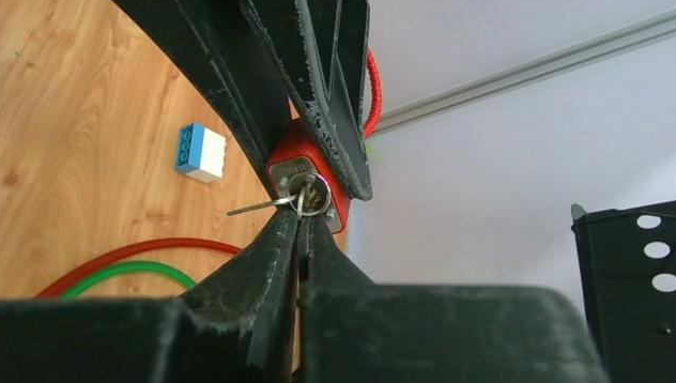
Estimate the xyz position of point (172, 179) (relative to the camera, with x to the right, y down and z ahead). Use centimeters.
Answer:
(-22.0, -1.7, 60.0)

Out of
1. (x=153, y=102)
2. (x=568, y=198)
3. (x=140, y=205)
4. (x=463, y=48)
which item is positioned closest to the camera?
(x=140, y=205)

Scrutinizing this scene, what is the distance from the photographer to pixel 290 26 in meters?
0.12

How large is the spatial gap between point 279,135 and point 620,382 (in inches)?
16.10

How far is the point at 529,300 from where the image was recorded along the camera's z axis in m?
0.04

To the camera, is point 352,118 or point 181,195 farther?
point 181,195

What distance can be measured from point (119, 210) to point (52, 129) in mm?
114

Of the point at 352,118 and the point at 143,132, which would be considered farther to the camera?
the point at 143,132

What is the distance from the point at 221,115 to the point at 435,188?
77.3cm

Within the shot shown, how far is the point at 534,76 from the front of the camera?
846 mm

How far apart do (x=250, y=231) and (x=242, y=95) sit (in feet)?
1.91

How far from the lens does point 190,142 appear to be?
60.6 centimetres

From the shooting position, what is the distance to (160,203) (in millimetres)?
577

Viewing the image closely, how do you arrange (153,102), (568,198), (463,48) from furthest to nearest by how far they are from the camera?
(463,48) > (568,198) > (153,102)

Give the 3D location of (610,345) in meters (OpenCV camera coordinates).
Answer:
(0.250, 0.140, 0.439)

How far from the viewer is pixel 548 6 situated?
729mm

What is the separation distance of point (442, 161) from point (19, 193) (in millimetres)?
694

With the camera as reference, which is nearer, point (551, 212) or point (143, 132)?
point (143, 132)

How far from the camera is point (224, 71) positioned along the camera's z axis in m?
0.13

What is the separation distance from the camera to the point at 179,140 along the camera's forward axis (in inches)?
24.51

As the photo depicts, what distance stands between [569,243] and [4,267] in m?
0.73

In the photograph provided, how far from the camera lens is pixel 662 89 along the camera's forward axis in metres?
0.72

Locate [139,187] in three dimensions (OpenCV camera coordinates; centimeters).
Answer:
(-24.5, -0.5, 55.6)
